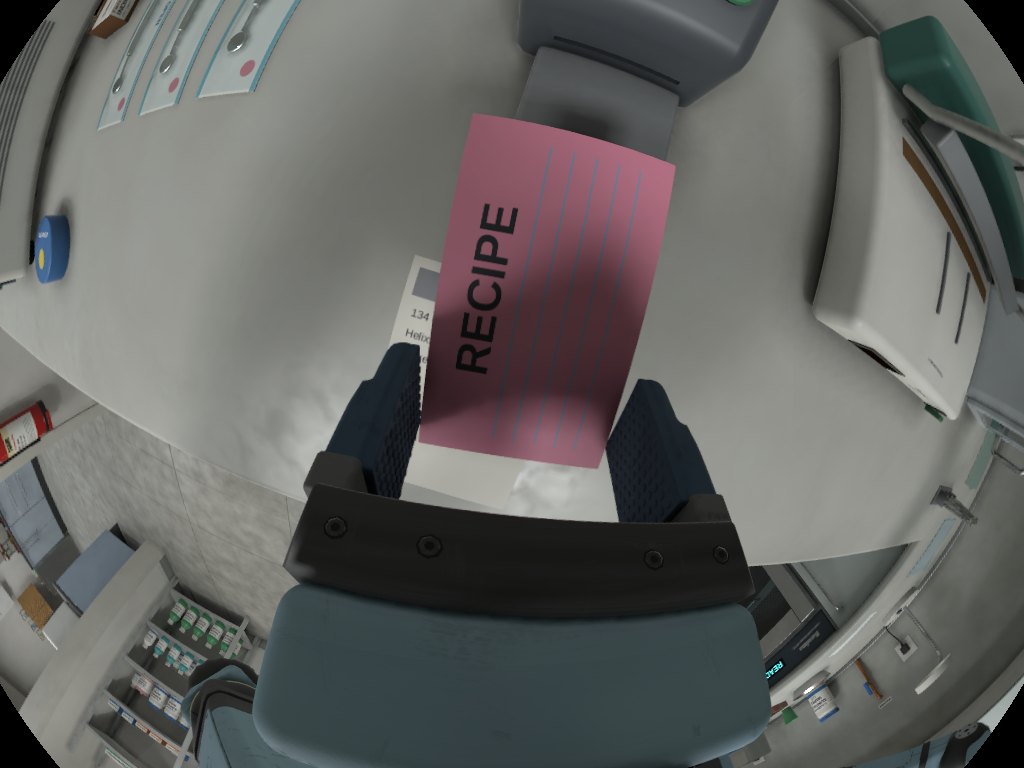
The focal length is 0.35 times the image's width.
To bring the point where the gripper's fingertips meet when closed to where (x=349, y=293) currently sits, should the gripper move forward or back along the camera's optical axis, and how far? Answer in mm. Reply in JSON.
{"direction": "forward", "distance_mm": 63}

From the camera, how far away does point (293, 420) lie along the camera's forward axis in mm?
221

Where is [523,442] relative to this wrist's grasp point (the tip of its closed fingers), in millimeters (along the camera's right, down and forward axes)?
(0, 17, 10)

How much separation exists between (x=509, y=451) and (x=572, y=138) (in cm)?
12.2

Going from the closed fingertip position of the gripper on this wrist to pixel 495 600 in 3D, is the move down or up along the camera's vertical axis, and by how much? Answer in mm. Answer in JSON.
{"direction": "down", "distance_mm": 29}

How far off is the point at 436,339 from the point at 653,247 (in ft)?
0.283

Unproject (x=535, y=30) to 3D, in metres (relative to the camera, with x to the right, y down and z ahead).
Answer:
(0.012, -0.173, 0.114)

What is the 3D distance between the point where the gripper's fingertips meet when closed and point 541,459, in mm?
29

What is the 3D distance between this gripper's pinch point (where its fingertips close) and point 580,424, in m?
0.026

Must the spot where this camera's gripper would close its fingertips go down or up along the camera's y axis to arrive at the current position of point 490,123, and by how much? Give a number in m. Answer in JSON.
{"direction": "up", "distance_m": 0.097}

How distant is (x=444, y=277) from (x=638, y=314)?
7.2 centimetres

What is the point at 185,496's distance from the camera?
1335 mm

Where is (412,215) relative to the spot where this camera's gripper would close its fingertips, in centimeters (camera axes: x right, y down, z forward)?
(-6.0, -10.2, 5.0)

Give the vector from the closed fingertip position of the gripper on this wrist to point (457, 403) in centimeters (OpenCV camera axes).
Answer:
(-2.5, 0.1, 0.4)

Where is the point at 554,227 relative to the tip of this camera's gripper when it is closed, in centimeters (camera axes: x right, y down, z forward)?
(1.0, -6.0, -1.7)

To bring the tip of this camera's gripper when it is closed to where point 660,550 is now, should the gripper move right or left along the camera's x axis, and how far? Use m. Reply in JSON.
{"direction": "right", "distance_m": 0.026}

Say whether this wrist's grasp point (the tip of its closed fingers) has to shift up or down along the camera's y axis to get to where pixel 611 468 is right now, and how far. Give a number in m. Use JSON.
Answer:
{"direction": "down", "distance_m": 0.026}

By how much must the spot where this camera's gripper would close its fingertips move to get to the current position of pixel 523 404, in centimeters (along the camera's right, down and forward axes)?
(0.0, 0.1, 0.5)

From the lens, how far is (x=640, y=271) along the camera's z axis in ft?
0.394

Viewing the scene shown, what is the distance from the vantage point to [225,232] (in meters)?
0.174
